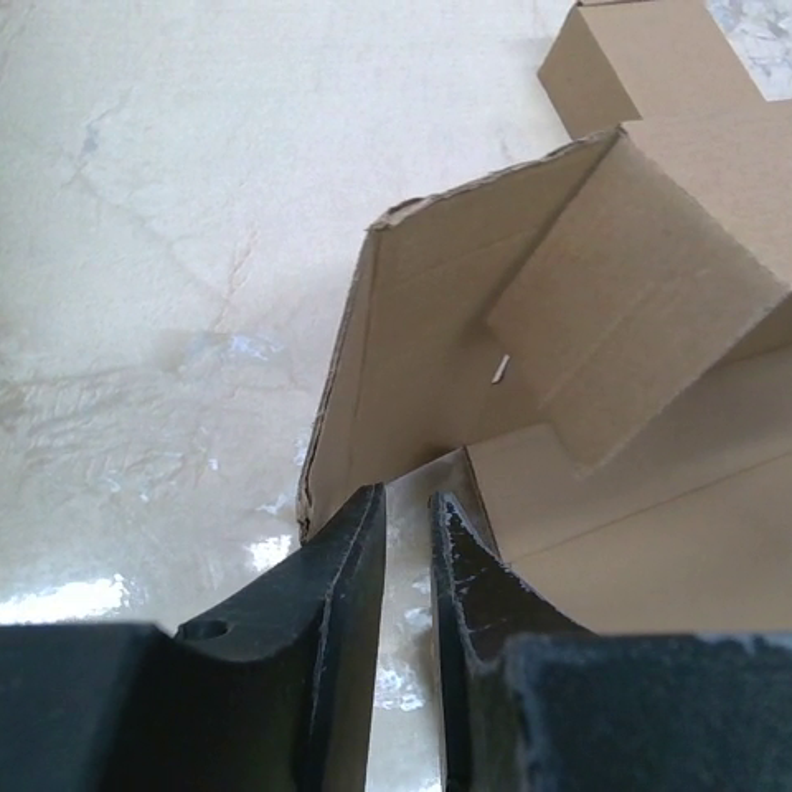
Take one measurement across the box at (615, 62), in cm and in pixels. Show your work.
Actual size ≈ 11.1 cm
Endpoints: (540, 76), (727, 42)
Size in pixels = √((727 − 540)² + (76 − 42)²) = 190 px
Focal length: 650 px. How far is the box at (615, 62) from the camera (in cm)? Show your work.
Depth = focal length × actual size / size in pixels = 650 × 11.1 / 190 = 38.0 cm
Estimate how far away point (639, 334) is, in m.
0.146
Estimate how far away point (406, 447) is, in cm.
26.0
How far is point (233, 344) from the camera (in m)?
0.297
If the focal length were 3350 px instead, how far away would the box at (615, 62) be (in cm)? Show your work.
Depth = focal length × actual size / size in pixels = 3350 × 11.1 / 190 = 195.7 cm
